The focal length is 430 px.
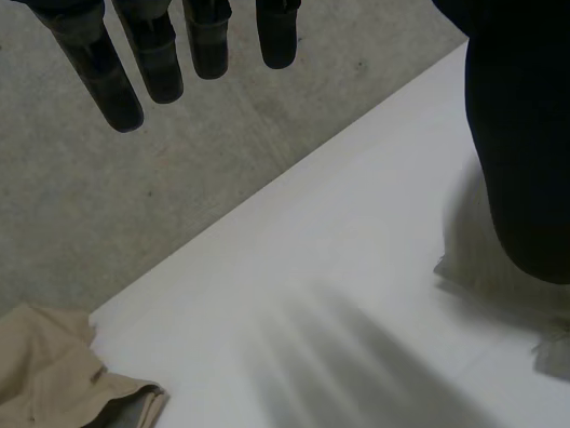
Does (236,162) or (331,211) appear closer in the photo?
(331,211)

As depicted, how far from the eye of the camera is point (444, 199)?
371 mm

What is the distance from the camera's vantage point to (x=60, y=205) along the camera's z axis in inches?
25.26

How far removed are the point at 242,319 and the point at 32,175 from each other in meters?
0.43

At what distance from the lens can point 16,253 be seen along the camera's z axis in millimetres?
635

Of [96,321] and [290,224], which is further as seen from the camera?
[96,321]

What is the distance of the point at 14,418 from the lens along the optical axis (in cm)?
38.2

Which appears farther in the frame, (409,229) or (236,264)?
(236,264)

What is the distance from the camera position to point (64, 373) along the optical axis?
1.407 ft

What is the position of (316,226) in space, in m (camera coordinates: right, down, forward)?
(0.036, 0.014, 0.473)

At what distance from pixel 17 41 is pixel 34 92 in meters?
0.07

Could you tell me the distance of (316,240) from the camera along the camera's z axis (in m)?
0.44

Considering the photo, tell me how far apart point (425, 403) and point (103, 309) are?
574 millimetres

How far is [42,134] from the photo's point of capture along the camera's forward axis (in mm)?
615

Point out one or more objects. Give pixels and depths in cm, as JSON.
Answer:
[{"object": "tan garment", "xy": [31, 395], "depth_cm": 39.9}]

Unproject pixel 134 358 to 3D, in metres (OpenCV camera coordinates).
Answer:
(-0.160, 0.153, 0.446)

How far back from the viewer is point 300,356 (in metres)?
0.30

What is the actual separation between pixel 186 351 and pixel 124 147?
37.8 cm
